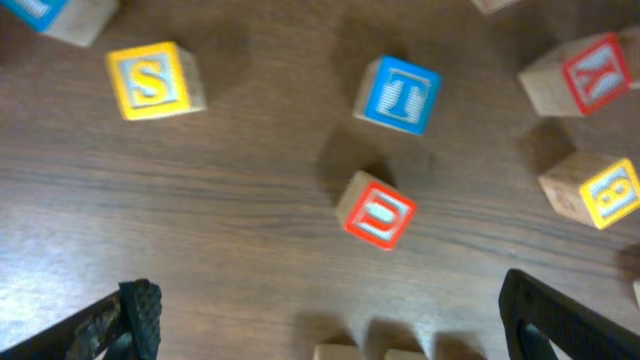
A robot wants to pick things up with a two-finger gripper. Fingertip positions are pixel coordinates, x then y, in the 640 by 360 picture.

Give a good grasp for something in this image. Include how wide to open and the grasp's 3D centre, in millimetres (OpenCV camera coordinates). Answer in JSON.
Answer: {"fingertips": [[342, 82], [434, 113]], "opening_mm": 55, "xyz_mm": [38, -46, 180]}

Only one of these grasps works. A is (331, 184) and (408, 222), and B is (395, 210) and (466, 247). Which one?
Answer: A

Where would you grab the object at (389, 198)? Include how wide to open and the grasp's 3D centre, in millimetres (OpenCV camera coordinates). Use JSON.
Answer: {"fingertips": [[352, 238], [399, 175]], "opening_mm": 47, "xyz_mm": [32, 16, 193]}

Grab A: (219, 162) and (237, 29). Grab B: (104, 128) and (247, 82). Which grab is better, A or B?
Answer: B

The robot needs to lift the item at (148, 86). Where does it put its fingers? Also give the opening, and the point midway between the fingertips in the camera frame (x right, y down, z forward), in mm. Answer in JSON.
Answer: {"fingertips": [[158, 23], [180, 143]], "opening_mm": 61, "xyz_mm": [-80, -50, 170]}

